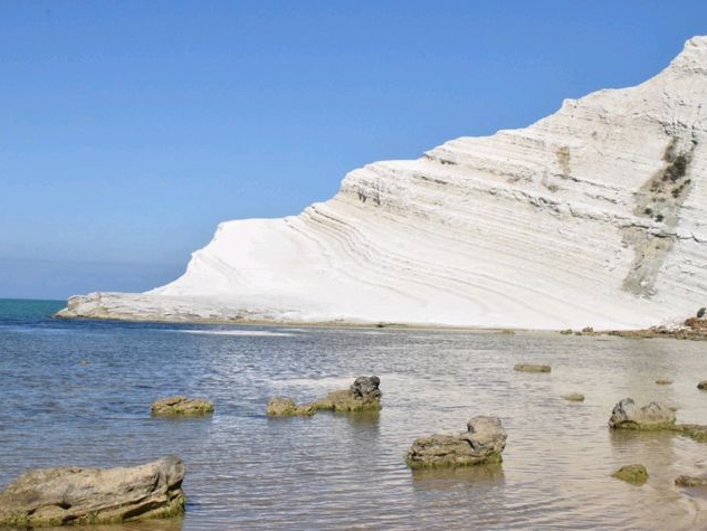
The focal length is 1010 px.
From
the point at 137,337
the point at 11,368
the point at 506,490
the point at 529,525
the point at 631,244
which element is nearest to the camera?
the point at 529,525

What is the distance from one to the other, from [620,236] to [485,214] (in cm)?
723

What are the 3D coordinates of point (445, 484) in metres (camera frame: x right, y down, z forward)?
(0.94, 2.25, 10.38)

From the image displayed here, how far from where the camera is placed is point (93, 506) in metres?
8.50

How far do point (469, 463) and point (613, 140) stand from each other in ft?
166

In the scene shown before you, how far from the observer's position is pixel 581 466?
1151 centimetres

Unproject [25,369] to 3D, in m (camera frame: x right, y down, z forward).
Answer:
(-7.34, 2.32, 22.61)

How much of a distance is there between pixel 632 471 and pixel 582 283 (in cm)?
4092

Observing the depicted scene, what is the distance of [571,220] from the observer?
54.1 m

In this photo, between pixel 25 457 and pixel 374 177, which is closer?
pixel 25 457

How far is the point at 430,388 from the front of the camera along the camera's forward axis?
20093 mm

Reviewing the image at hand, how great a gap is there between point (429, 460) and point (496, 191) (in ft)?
148

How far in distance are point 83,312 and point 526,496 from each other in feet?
139

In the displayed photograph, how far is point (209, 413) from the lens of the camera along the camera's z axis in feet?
51.4

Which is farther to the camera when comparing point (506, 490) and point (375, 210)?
point (375, 210)

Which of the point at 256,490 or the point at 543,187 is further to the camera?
the point at 543,187

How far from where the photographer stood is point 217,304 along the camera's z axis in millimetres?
46597

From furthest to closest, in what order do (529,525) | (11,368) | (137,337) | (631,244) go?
(631,244) → (137,337) → (11,368) → (529,525)

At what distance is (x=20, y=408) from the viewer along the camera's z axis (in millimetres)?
15456

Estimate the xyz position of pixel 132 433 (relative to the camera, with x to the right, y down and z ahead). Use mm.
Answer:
(-2919, 2211, 13345)

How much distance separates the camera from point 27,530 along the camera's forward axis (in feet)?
27.4

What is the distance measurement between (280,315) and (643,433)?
32815mm

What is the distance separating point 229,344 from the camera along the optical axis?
106ft
